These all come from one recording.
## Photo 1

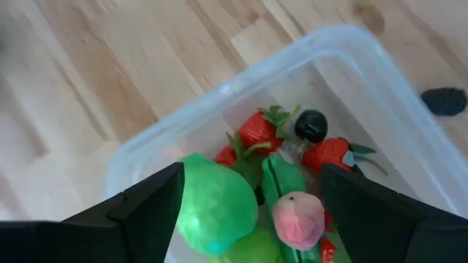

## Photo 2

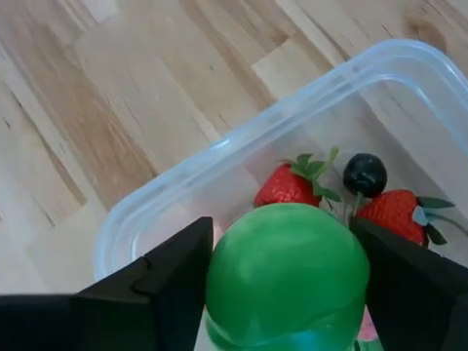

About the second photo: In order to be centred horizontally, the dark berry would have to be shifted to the left.
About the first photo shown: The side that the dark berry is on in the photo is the right.
